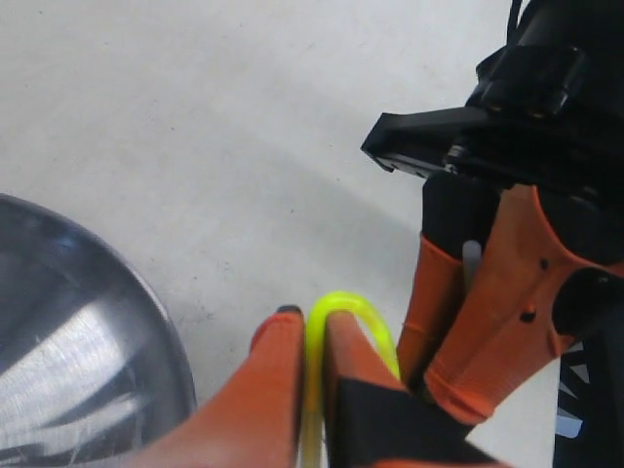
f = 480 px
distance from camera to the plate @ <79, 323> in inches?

Approximately 9.7 inches.

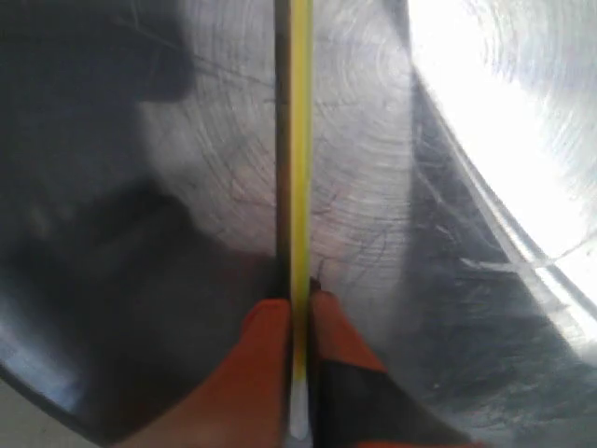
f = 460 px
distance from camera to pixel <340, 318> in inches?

Approximately 3.9 inches.

